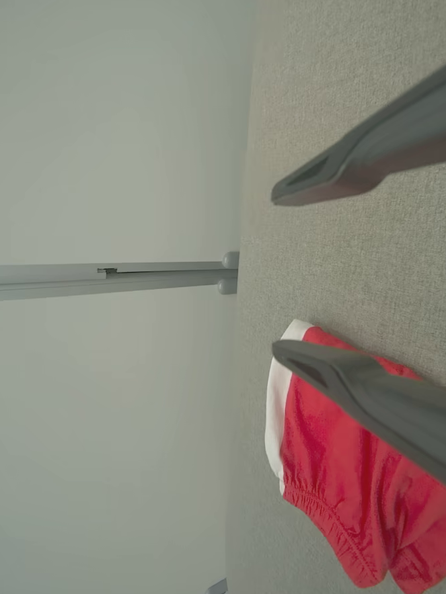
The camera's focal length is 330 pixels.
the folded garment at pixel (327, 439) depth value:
10.2 in
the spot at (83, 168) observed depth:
23.0 in
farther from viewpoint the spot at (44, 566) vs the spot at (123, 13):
The spot at (44, 566)
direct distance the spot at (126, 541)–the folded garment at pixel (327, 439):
33.0 in
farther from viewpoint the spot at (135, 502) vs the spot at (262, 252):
The spot at (135, 502)
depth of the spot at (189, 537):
37.7 in
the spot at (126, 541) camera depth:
33.8 in
